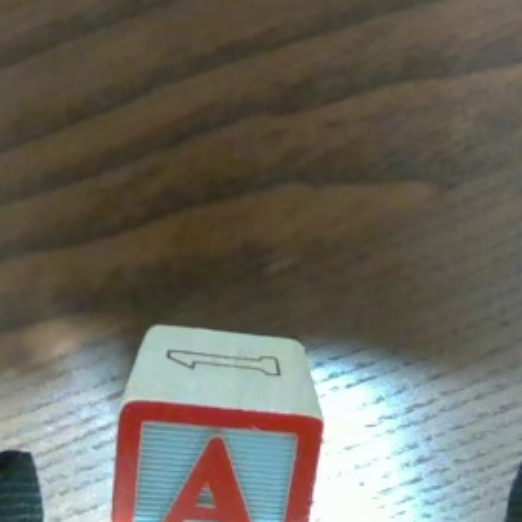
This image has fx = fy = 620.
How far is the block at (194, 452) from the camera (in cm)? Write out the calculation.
True size ≈ 2.9 cm
Edges: (116, 446), (318, 463)
Size in the image = √((318 - 116)² + (463 - 446)²) = 203 px
Distance = focal length · true size / size in the image = 620 · 2.9 / 203 = 8.9 cm
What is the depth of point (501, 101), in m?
0.110
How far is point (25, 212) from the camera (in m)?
0.110
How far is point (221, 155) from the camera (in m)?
0.109
